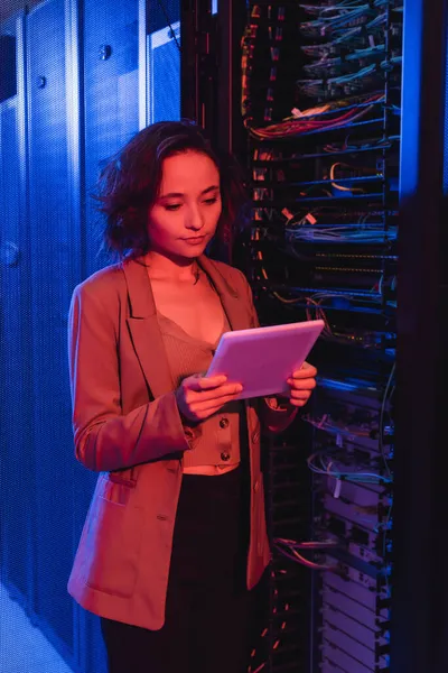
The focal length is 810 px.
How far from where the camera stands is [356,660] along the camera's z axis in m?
1.87

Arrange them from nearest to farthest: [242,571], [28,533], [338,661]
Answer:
1. [242,571]
2. [338,661]
3. [28,533]

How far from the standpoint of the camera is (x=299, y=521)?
6.57ft

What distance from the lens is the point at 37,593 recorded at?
2459 millimetres

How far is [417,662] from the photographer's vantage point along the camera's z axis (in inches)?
55.8

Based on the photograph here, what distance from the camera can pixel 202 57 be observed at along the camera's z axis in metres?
1.91

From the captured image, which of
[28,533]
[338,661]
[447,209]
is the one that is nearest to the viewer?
[447,209]

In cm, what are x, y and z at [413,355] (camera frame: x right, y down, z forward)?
(33, 3, 140)

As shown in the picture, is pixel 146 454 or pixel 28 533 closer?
pixel 146 454

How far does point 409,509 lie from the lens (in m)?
1.43

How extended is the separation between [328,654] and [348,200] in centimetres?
108

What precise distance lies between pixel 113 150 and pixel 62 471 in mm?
921

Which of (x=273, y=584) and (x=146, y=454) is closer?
(x=146, y=454)

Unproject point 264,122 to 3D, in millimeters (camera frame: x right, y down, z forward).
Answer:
(98, -509, 1938)

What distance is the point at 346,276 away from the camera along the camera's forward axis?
186cm

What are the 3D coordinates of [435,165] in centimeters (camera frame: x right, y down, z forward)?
(36, -29, 137)

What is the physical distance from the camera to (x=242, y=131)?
1.92 metres

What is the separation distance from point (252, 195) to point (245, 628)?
99cm

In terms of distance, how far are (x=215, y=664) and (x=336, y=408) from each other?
61cm

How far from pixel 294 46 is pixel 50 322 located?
0.99 metres

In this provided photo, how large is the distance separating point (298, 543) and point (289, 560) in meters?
0.12

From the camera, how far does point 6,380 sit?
2271 mm

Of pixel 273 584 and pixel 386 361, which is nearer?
pixel 386 361
